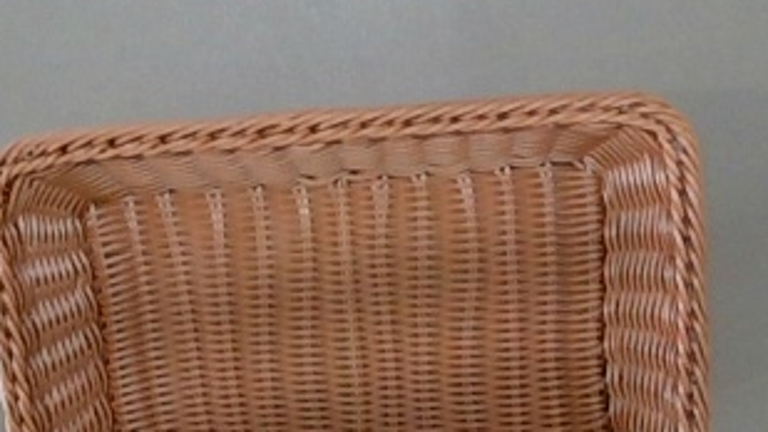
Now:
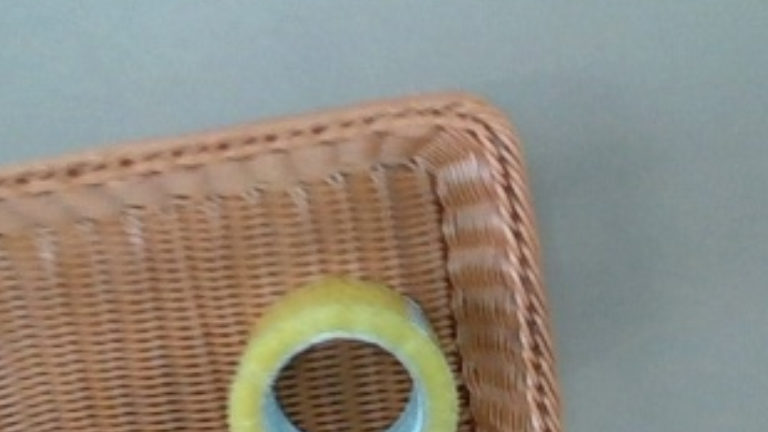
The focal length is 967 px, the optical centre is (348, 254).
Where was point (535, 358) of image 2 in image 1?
[690, 366]
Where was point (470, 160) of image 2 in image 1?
[645, 162]
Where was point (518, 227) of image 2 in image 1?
[688, 232]
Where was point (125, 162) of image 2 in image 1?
[312, 128]
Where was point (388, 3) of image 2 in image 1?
[574, 5]
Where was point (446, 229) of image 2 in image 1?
[607, 231]
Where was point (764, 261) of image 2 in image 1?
out of view
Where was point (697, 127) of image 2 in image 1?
out of view
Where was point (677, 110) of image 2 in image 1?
out of view
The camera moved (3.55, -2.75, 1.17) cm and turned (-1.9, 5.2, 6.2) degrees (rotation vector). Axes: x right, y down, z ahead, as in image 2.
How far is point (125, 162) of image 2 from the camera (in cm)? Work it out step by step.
Same point in image 1: (312, 128)
Lens distortion: small
With the camera's turn undone = (312, 128) rotated by (1.9, -5.2, -6.2) degrees = (208, 104)
Disparity in x = 208 - 125 = 83 px
Pixels from centre = 208 - 348 = -140 px
Depth = (focal length × move right - pixels from centre × move ahead) / disparity = (967 × 3.55 - (-140) × 1.17) / 83 = (3432.85 - (-163.8)) / 83 = 3596.65 / 83 = 43.3 cm
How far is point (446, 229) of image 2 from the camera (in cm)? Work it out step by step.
Same point in image 1: (607, 231)
Lens distortion: small
With the camera's turn undone = (607, 231) rotated by (1.9, -5.2, -6.2) degrees = (510, 177)
Disparity in x = 510 - 446 = 64 px
Pixels from centre = 510 - 348 = 162 px
Depth = (focal length × move right - pixels from centre × move ahead) / disparity = (967 × 3.55 - 162 × 1.17) / 64 = (3432.85 - 189.54) / 64 = 3243.31 / 64 = 50.7 cm
